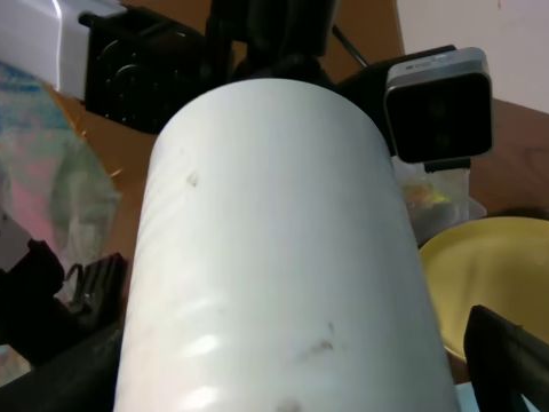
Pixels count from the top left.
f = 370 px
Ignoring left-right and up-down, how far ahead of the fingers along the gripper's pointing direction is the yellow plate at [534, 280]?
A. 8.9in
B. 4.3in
A.
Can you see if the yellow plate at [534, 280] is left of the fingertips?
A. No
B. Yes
A.
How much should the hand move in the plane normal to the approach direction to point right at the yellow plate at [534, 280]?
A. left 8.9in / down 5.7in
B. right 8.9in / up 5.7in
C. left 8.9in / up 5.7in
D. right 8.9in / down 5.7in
D.
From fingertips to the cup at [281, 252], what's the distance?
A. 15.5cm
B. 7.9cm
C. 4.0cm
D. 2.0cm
C.
